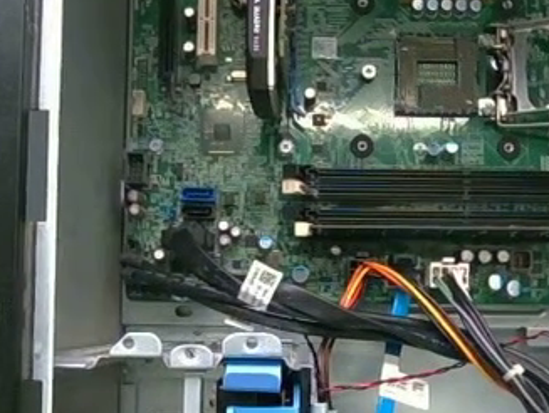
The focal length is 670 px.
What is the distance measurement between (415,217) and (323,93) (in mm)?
80

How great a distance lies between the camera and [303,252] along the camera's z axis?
0.335 m

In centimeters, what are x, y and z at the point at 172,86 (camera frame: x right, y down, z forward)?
(-5.2, -6.1, 35.2)

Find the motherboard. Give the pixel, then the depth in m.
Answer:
[408, 71], 0.347 m

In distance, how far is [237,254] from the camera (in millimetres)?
336

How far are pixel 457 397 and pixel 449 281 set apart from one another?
78mm

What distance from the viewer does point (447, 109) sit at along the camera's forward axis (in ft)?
1.123

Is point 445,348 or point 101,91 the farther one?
point 101,91

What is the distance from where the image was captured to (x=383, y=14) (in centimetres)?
35.4

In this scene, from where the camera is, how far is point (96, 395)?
0.985 ft

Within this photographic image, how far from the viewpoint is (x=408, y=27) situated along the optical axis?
35.2 cm

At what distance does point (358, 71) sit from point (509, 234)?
113 mm

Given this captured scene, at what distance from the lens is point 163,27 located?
1.156 ft

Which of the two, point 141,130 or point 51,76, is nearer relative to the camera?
point 51,76

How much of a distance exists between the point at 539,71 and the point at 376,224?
0.390ft

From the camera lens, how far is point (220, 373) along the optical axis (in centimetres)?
20.1

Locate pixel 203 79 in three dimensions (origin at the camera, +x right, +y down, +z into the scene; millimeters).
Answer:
(-36, -64, 352)

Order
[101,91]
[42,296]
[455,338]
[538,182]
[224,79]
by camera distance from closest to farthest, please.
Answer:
[42,296]
[455,338]
[101,91]
[538,182]
[224,79]
